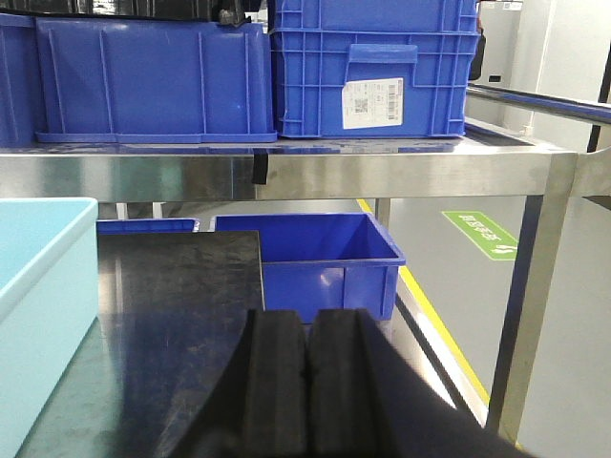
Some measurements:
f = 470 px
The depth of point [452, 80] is 31.3 in.
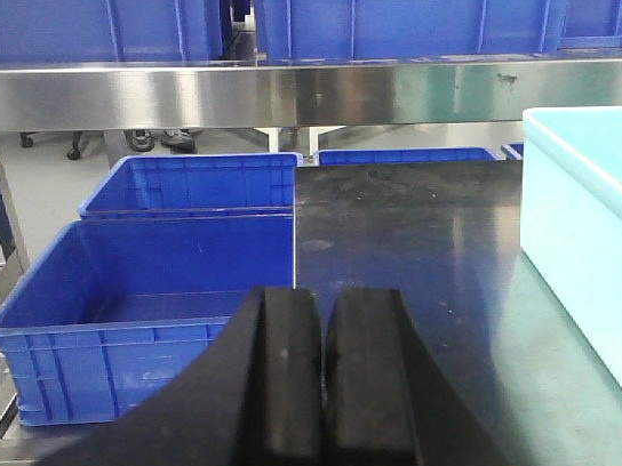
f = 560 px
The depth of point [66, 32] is 21.5 in.
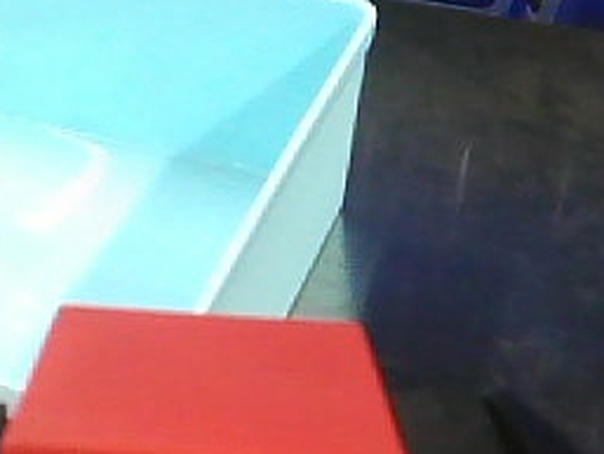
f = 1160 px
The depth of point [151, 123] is 21.6 in.
